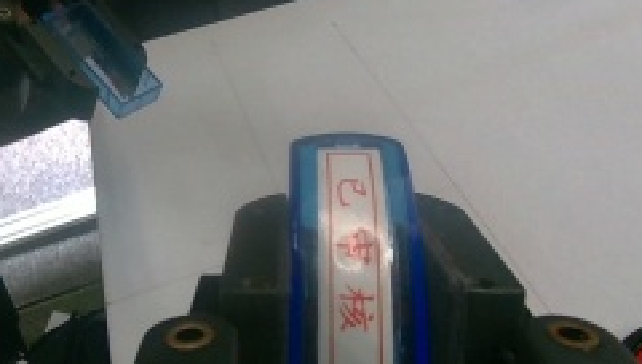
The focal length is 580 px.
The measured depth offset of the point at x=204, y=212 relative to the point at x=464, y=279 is twenty-six centimetres.
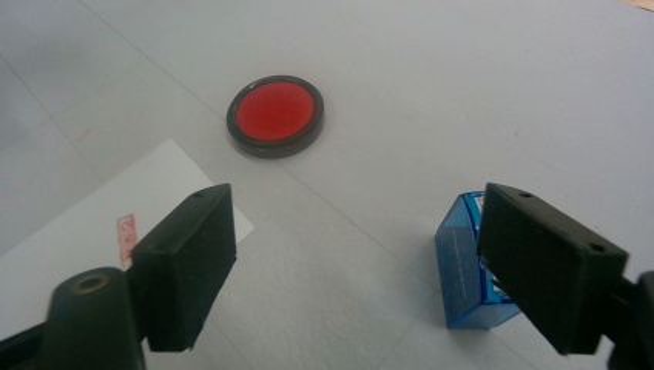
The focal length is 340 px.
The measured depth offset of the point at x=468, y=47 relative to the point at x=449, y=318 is eleven centimetres.
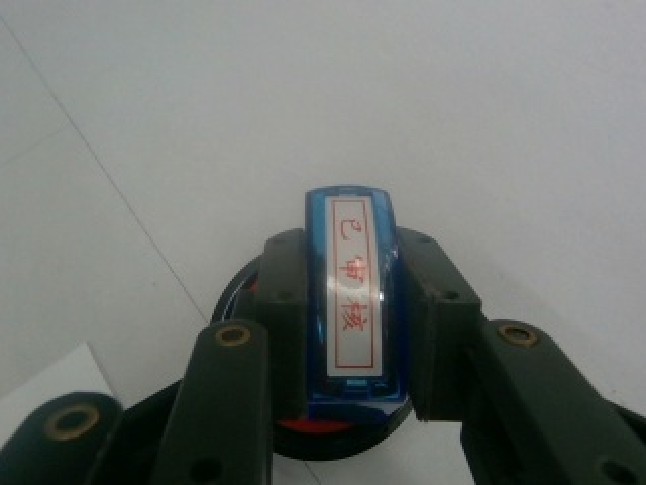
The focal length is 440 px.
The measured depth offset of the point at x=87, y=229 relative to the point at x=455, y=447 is four centimetres.
